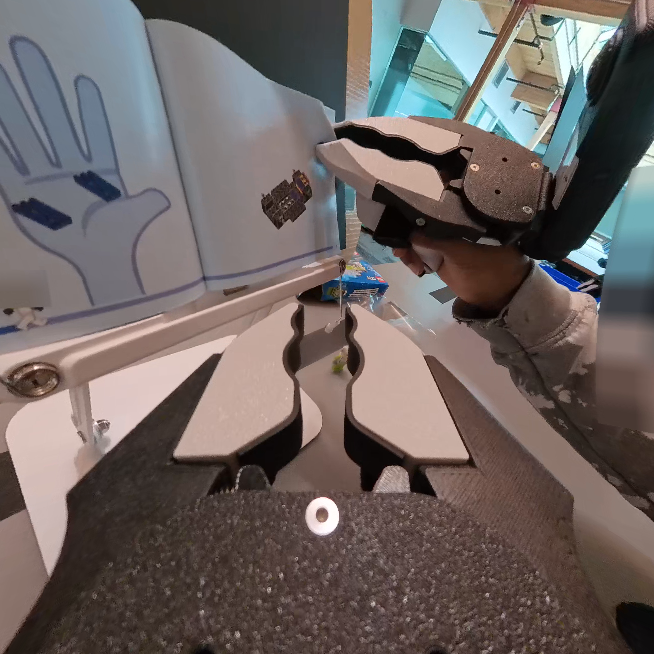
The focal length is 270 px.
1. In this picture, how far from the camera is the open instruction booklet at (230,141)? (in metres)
0.127 meters
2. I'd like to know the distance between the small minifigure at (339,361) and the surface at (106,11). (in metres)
0.331 meters
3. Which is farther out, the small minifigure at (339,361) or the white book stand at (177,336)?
the small minifigure
